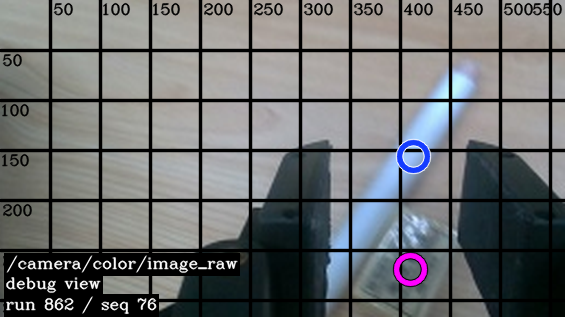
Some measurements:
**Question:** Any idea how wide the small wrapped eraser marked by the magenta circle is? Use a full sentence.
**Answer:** The small wrapped eraser marked by the magenta circle measures 22 mm across.

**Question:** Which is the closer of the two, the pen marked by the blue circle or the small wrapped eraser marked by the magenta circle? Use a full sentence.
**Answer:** For the pen marked by the blue circle versus the small wrapped eraser marked by the magenta circle, closer to the camera is the small wrapped eraser.

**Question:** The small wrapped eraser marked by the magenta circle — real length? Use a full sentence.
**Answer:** The overall length of the small wrapped eraser marked by the magenta circle works out to 31 mm.

